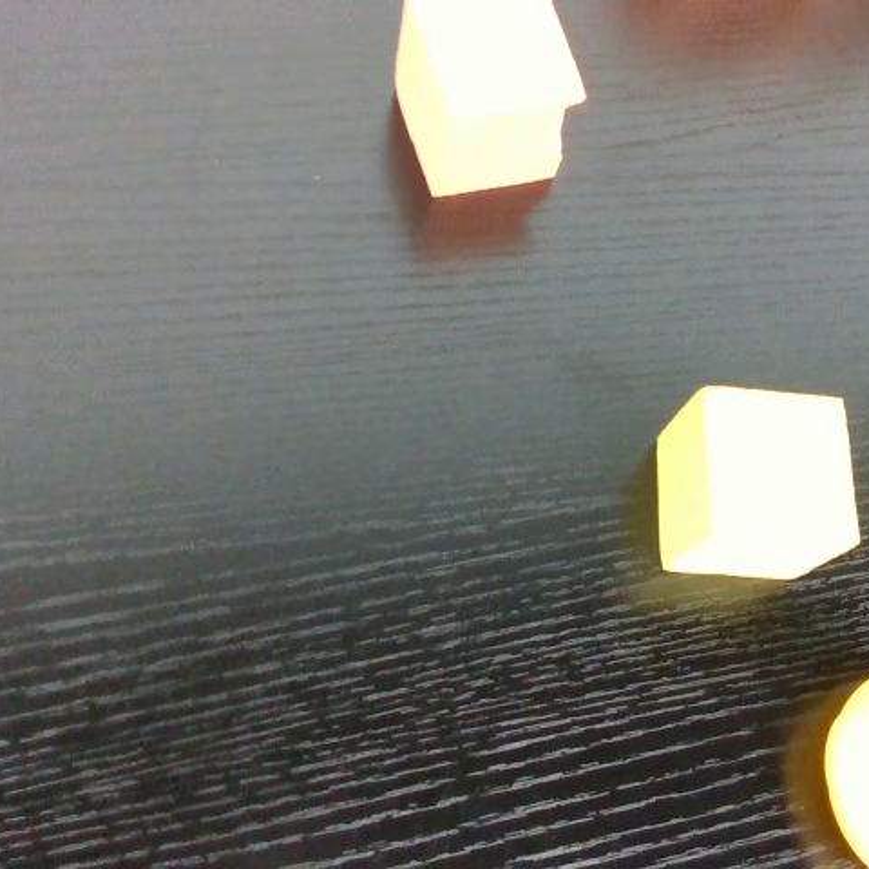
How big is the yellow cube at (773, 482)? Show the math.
Actual size ≈ 4.9 cm
Edges: (658, 482), (851, 482)
Apparent size = 851 − 658 = 193 px
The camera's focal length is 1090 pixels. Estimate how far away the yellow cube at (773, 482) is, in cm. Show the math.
Distance = focal length × actual size ÷ apparent size = 1090 × 4.9 ÷ 193 = 27.7 cm
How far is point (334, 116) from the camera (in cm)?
30.8
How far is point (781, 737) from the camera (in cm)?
26.8
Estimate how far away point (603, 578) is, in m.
0.274
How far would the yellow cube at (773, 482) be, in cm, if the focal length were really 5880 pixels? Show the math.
Distance = focal length × actual size ÷ apparent size = 5880 × 4.9 ÷ 193 = 149.3 cm
